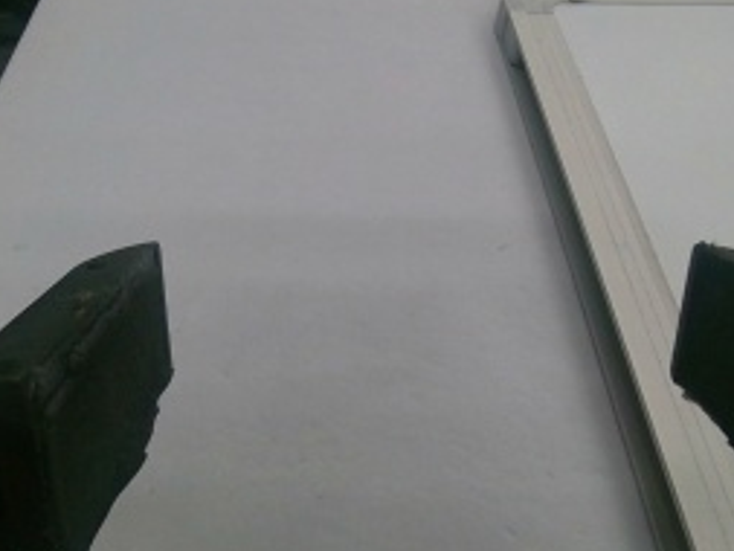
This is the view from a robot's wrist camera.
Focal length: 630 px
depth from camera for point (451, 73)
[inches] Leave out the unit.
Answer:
8.4
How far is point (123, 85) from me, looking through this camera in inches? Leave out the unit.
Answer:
7.9
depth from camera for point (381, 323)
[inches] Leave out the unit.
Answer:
6.1
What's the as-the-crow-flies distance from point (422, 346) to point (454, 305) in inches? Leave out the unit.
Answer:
0.6
